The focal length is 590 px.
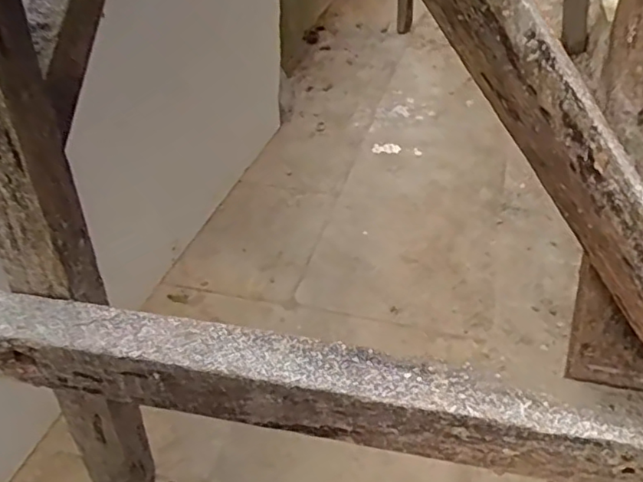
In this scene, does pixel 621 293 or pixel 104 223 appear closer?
pixel 621 293

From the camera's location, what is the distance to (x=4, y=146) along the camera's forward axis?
0.383 metres

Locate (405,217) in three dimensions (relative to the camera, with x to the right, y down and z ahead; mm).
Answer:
(152, -43, 1069)

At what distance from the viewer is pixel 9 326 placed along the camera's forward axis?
0.438m

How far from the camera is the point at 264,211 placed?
1106mm

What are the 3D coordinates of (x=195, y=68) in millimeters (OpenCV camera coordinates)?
(-196, -269, 923)

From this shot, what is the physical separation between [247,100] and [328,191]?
0.766 ft

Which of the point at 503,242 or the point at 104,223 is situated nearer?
the point at 503,242

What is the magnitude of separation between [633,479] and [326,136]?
1057 mm

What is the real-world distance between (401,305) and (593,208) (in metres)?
0.640

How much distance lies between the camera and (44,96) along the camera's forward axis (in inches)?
15.77

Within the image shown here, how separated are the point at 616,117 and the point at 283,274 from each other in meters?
0.746

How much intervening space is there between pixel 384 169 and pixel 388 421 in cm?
86.2

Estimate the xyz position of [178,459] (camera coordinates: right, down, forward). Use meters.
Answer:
(-0.174, 0.267, 0.722)

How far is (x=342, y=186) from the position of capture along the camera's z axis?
1.170 meters

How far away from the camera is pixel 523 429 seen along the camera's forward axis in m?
0.364

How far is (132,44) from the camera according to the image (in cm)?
78.4

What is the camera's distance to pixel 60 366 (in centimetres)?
44.6

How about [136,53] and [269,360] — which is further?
[136,53]

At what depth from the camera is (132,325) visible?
0.435 m

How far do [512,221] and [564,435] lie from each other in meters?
0.748

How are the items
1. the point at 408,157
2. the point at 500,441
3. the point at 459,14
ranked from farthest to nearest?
1. the point at 408,157
2. the point at 500,441
3. the point at 459,14

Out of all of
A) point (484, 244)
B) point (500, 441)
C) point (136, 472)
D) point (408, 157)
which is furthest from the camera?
point (408, 157)
